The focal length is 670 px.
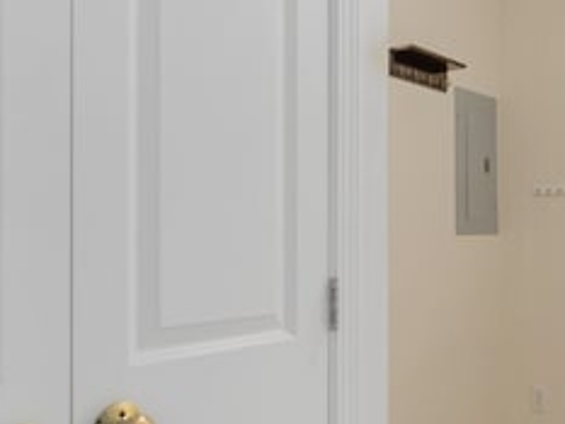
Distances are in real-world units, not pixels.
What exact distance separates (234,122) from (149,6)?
0.66 ft

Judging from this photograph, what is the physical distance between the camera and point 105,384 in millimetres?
880

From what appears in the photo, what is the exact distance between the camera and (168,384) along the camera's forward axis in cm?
95

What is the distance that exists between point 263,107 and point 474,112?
212 centimetres

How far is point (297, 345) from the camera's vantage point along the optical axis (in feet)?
3.67

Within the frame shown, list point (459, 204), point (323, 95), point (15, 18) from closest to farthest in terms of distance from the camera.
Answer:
point (15, 18), point (323, 95), point (459, 204)

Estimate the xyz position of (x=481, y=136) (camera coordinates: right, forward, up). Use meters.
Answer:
(0.92, 3.02, 0.34)

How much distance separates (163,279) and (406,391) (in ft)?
6.23

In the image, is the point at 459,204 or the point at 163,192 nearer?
the point at 163,192

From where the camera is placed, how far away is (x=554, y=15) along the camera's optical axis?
297cm

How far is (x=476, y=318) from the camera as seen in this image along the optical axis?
9.73 feet

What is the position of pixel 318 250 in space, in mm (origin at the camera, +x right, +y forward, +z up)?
(68, 1153, -70)

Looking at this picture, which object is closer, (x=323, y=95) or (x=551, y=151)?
(x=323, y=95)

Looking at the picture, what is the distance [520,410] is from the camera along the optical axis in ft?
9.91

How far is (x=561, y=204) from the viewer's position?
2914 millimetres

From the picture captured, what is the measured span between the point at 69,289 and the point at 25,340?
0.26 feet

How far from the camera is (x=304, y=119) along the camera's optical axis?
3.72 ft

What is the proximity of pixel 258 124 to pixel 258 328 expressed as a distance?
0.32 m

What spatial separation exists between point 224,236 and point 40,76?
0.34 meters

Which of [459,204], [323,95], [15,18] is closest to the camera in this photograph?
[15,18]

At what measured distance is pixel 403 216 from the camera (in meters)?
2.60

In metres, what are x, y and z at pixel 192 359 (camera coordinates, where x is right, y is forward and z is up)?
(-0.13, 0.97, -0.22)
